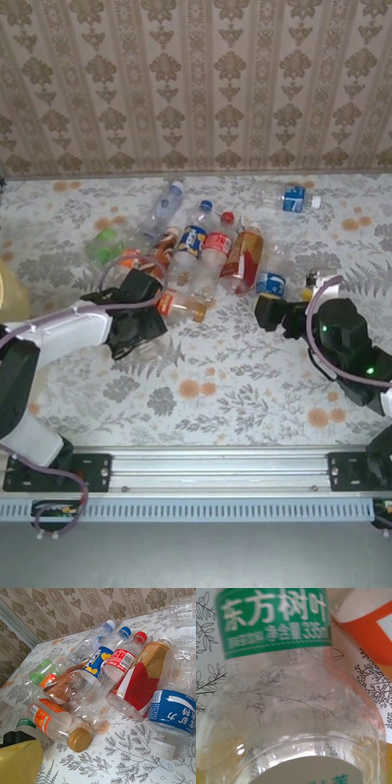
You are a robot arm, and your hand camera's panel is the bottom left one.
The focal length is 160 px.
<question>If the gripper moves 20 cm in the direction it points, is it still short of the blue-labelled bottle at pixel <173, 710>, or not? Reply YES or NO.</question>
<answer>NO</answer>
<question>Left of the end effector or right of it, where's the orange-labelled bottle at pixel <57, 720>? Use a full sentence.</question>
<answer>The side of the gripper that the orange-labelled bottle at pixel <57, 720> is on is the left.</answer>
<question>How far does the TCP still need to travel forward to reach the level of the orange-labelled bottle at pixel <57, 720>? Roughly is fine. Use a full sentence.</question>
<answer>The remaining forward travel before the fingers are even with the orange-labelled bottle at pixel <57, 720> is 18 cm.</answer>
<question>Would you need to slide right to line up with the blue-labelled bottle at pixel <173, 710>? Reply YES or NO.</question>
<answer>YES</answer>
